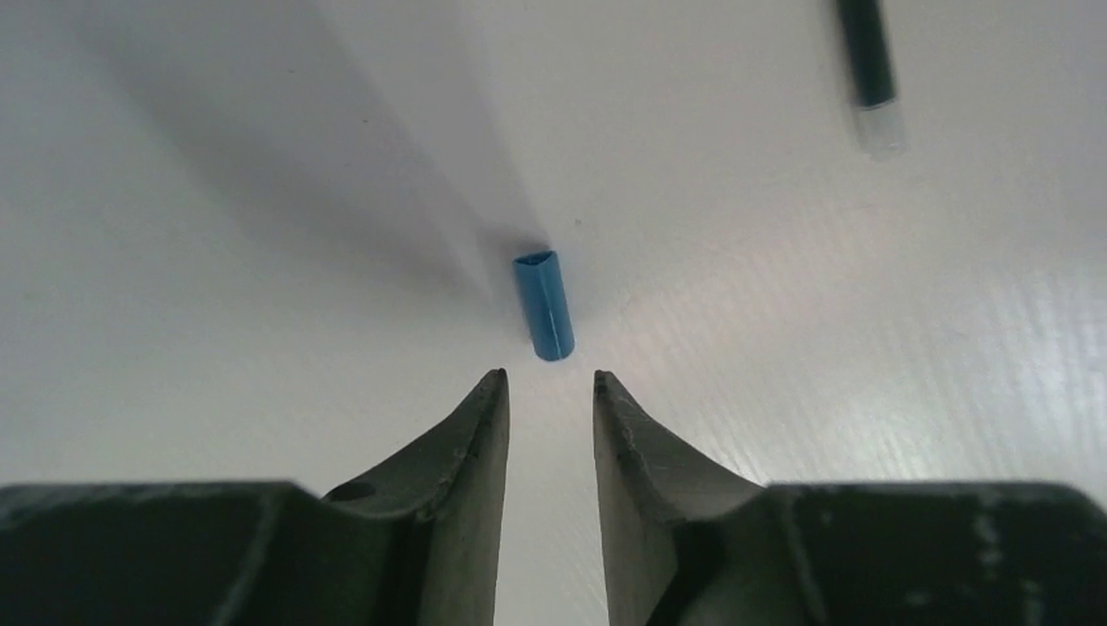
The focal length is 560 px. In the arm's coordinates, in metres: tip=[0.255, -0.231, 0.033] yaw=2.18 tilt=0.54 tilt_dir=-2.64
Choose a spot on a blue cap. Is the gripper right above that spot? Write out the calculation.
Blue cap: pixel (535, 266)
Spot straight below the gripper: (547, 354)
Gap right in the image ≈ -0.003 m
Gap up in the image ≈ 0.028 m
Image right, in the arm's axes = (cos(yaw), sin(yaw)) = (cos(2.18), sin(2.18)) = (-0.572, 0.820)
Image up, in the arm's axes = (-sin(yaw), cos(yaw)) = (-0.820, -0.572)
Move = gap right × image right + gap up × image up = -0.003 × (-0.572, 0.820) + 0.028 × (-0.820, -0.572) = (-0.021, -0.018) m
Target = tip + move = (0.255, -0.231) + (-0.021, -0.018) = (0.234, -0.249) m
Distance to move = √((-0.021)² + (-0.018)²) = 0.028 m
Lined up (within 0.02 m)? 0.028 ≥ 0.02, so no
